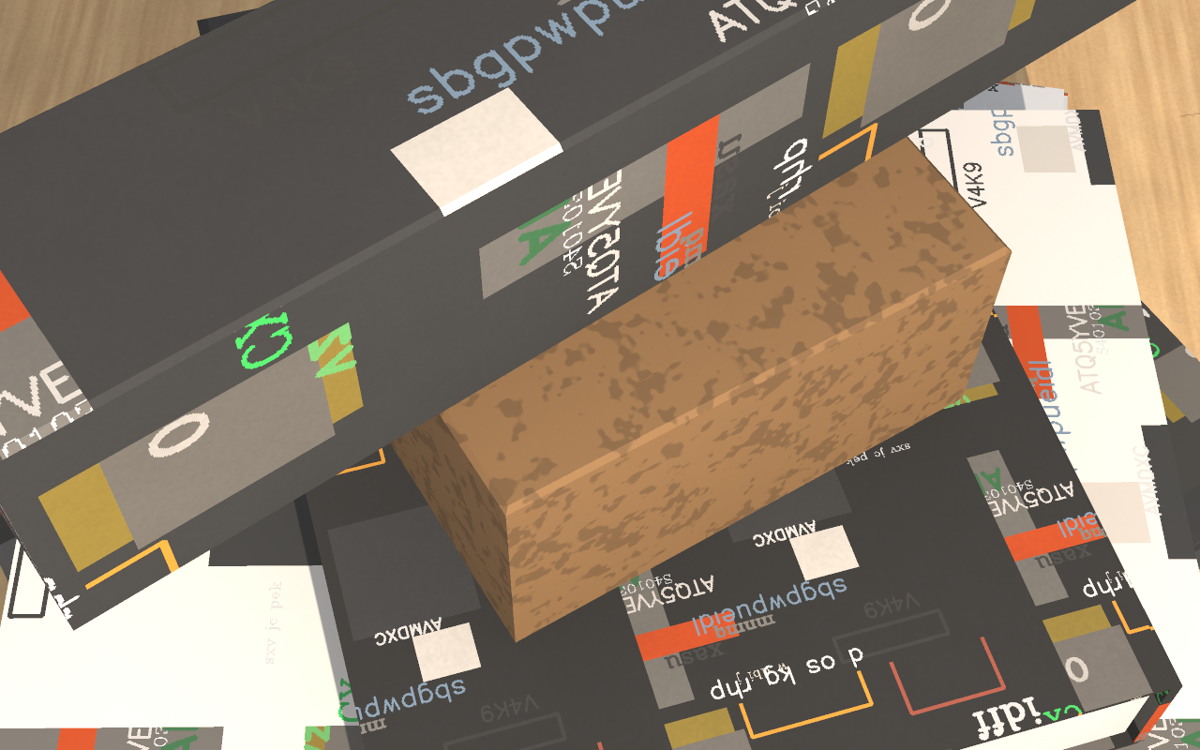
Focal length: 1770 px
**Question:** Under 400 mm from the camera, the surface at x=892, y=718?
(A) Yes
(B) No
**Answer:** A

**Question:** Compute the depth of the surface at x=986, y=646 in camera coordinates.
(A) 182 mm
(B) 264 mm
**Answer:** B

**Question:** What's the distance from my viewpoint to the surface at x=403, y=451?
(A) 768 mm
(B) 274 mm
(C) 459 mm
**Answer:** B

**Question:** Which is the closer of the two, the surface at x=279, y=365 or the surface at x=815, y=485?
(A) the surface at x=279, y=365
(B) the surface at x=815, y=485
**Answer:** A

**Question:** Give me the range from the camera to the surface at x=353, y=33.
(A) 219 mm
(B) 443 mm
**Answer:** A

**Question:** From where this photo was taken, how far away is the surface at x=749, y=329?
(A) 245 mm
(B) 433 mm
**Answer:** A

